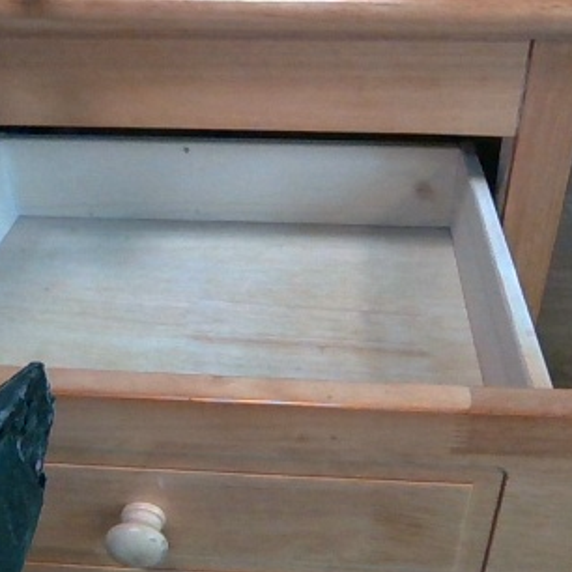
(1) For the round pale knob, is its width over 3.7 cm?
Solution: No
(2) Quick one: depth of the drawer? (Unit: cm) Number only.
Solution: 49.2
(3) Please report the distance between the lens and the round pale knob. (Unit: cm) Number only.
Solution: 29.5
